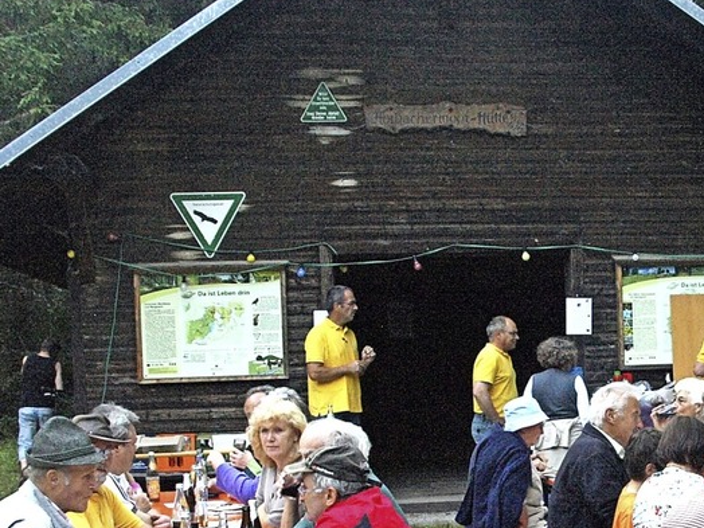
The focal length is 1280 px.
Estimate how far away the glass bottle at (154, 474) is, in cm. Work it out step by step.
Endpoints: (151, 453), (154, 501)
True span ≈ 30.9 cm
Span in pixels = √((154 − 151)² + (501 − 453)²) = 48 px
Distance = focal length × true span ÷ span in pixels = 1280 × 30.9 ÷ 48 = 824.0 cm
